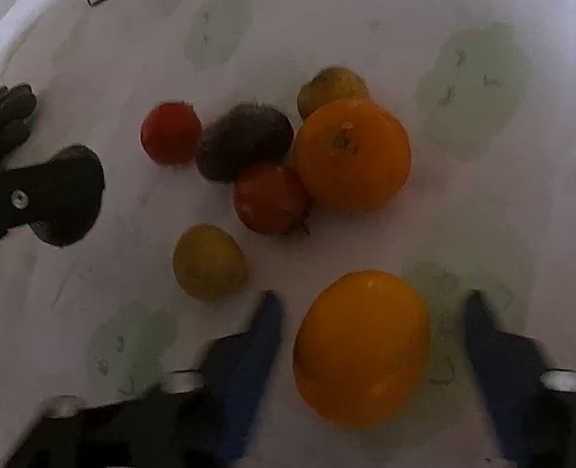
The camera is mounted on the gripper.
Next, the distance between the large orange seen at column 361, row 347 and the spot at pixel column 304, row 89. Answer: around 102 mm
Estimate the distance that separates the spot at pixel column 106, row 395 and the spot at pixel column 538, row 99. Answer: around 216 mm
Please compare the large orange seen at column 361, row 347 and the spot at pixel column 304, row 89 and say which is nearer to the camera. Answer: the large orange seen at column 361, row 347
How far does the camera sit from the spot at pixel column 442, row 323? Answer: around 125 mm
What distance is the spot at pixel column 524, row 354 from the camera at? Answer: around 81 mm
